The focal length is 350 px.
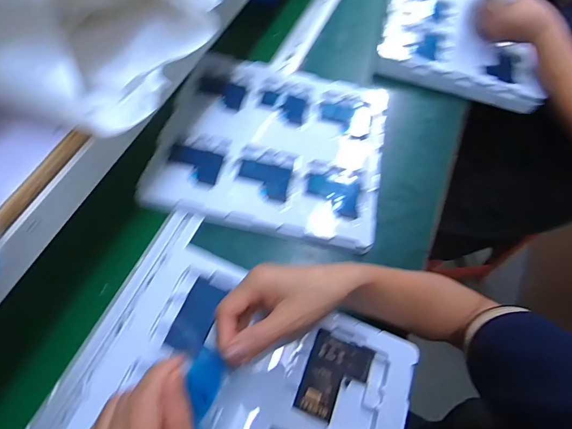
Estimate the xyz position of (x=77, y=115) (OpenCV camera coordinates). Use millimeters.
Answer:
(-134, -64, 223)

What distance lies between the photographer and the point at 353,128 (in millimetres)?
558

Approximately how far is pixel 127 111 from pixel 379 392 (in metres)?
0.337

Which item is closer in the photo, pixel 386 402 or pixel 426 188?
pixel 386 402

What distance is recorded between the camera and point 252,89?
0.561 metres

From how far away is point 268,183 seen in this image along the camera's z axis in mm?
500

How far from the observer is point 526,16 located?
1.877ft

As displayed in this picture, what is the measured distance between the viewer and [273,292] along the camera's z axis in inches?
12.02

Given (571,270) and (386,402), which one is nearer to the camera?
(386,402)

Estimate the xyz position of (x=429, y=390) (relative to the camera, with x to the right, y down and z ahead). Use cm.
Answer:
(22.3, 27.5, 56.8)

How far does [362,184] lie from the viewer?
1.690ft

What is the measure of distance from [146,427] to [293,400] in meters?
0.172

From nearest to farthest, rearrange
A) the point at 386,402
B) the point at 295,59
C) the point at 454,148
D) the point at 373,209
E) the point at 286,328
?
the point at 286,328 → the point at 386,402 → the point at 373,209 → the point at 454,148 → the point at 295,59

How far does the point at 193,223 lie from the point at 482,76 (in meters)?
0.533

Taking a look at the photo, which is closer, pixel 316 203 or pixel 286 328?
pixel 286 328

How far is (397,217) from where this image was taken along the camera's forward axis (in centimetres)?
49.4

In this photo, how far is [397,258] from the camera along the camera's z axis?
47.5 cm

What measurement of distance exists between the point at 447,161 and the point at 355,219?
0.196m

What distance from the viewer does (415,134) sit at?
1.874 ft

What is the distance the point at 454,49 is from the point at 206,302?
58.8cm

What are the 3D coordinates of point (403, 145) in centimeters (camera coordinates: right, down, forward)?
(18.4, -10.9, 55.8)

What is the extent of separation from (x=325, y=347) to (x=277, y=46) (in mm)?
525

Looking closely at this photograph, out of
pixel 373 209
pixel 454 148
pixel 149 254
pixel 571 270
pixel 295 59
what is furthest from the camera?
pixel 571 270
